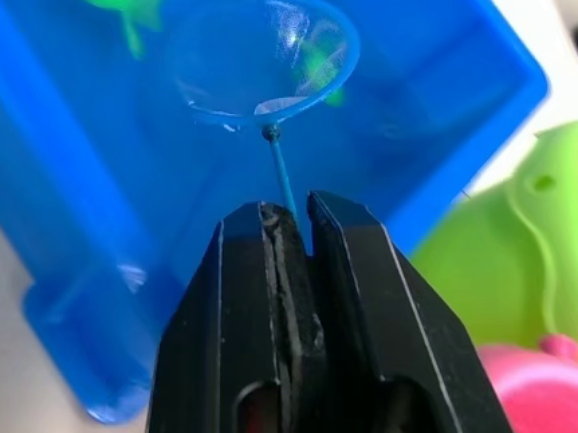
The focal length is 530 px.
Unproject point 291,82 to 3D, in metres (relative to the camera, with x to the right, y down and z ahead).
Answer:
(0.001, -0.047, 0.182)

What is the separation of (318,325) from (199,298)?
15 millimetres

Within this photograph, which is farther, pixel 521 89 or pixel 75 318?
pixel 521 89

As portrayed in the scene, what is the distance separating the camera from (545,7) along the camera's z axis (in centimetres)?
43.6

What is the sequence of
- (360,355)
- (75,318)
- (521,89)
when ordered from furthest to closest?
1. (521,89)
2. (75,318)
3. (360,355)

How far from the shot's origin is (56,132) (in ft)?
0.34

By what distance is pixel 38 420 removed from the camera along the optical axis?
0.461ft

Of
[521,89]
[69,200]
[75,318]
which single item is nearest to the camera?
[69,200]

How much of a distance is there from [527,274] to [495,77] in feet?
0.32

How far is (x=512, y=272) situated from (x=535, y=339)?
2.2cm

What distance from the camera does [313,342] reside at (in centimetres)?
6.2

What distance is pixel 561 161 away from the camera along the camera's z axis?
0.18 meters

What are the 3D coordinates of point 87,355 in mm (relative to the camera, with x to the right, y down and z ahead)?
(-54, 37, 141)

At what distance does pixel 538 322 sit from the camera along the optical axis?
172 millimetres

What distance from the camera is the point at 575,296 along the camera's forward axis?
0.17 meters

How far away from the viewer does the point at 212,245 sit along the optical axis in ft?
0.25

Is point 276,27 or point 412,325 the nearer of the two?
point 412,325

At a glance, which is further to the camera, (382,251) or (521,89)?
(521,89)

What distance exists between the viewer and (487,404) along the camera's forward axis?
0.06 meters

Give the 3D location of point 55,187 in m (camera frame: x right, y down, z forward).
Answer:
(-0.046, -0.006, 0.100)

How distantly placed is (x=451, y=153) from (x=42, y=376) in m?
0.15

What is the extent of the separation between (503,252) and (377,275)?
5.17 inches

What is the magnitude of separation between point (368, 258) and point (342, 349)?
0.041ft
